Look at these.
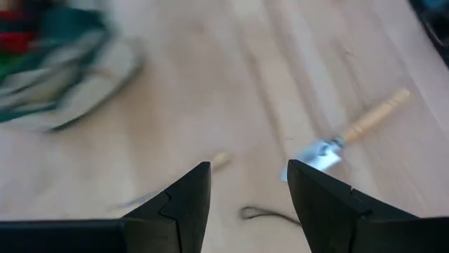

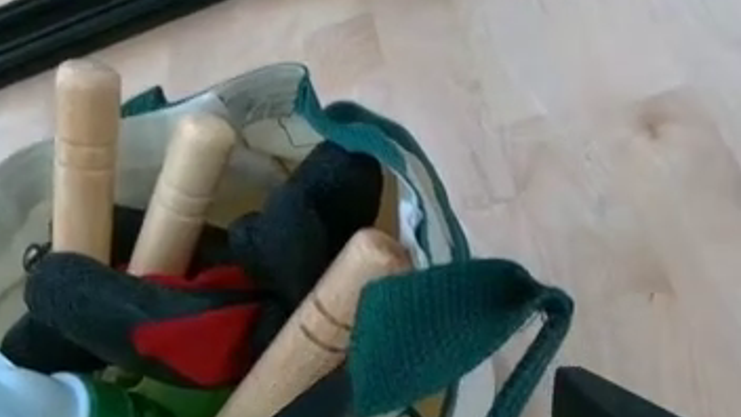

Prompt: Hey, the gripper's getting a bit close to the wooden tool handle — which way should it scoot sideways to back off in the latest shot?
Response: right

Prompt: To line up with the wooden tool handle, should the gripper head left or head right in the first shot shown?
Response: right

